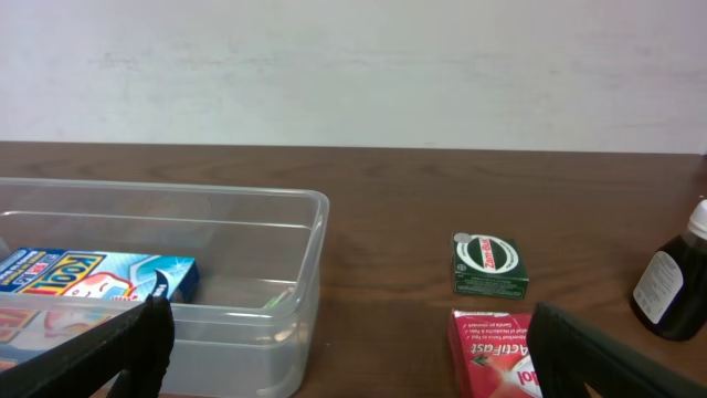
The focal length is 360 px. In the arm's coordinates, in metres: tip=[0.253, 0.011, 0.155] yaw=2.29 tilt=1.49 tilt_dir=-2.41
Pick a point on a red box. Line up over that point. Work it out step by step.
Red box: pixel (487, 333)
Spot straight below the gripper: below the image
Error right in the image ≈ 0.088 m
Error up in the image ≈ 0.105 m
Image right, in the arm's axes = (cos(yaw), sin(yaw)) = (cos(2.29), sin(2.29)) = (-0.659, 0.752)
Image up, in the arm's axes = (-sin(yaw), cos(yaw)) = (-0.752, -0.659)
Move = error right × image right + error up × image up = 0.088 × (-0.659, 0.752) + 0.105 × (-0.752, -0.659) = (-0.137, -0.003) m
New position = tip + move = (0.253, 0.011) + (-0.137, -0.003) = (0.116, 0.008) m
Length of the move = √((-0.137)² + (-0.003)²) = 0.137 m
Lined up before the move (within 0.02 m)? 0.137 ≥ 0.02, so no
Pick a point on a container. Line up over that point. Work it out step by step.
Container: pixel (249, 230)
Spot straight below the gripper: below the image
Error right in the image ≈ -0.096 m
Error up in the image ≈ 0.191 m
Image right, in the arm's axes = (cos(yaw), sin(yaw)) = (cos(2.29), sin(2.29)) = (-0.659, 0.752)
Image up, in the arm's axes = (-sin(yaw), cos(yaw)) = (-0.752, -0.659)
Move = error right × image right + error up × image up = -0.096 × (-0.659, 0.752) + 0.191 × (-0.752, -0.659) = (-0.080, -0.198) m
New position = tip + move = (0.253, 0.011) + (-0.080, -0.198) = (0.173, -0.187) m
Length of the move = √((-0.080)² + (-0.198)²) = 0.214 m
Lined up before the move (within 0.02 m)? 0.214 ≥ 0.02, so no
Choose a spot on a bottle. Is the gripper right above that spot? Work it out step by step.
Bottle: pixel (668, 299)
Spot straight below the gripper: below the image
Error right in the image ≈ 0.236 m
Error up in the image ≈ 0.136 m
Image right, in the arm's axes = (cos(yaw), sin(yaw)) = (cos(2.29), sin(2.29)) = (-0.659, 0.752)
Image up, in the arm's axes = (-sin(yaw), cos(yaw)) = (-0.752, -0.659)
Move = error right × image right + error up × image up = 0.236 × (-0.659, 0.752) + 0.136 × (-0.752, -0.659) = (-0.258, 0.088) m
New position = tip + move = (0.253, 0.011) + (-0.258, 0.088) = (-0.005, 0.099) m
Length of the move = √((-0.258)² + 0.088²) = 0.273 m
Lined up (within 0.02 m)? 0.273 ≥ 0.02, so no
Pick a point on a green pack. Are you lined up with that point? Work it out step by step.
Green pack: pixel (489, 270)
Spot straight below the gripper: below the image
Error right in the image ≈ 0.115 m
Error up in the image ≈ 0.180 m
Image right, in the arm's axes = (cos(yaw), sin(yaw)) = (cos(2.29), sin(2.29)) = (-0.659, 0.752)
Image up, in the arm's axes = (-sin(yaw), cos(yaw)) = (-0.752, -0.659)
Move = error right × image right + error up × image up = 0.115 × (-0.659, 0.752) + 0.180 × (-0.752, -0.659) = (-0.211, -0.032) m
New position = tip + move = (0.253, 0.011) + (-0.211, -0.032) = (0.042, -0.021) m
Length of the move = √((-0.211)² + (-0.032)²) = 0.213 m
Lined up (within 0.02 m)? 0.213 ≥ 0.02, so no
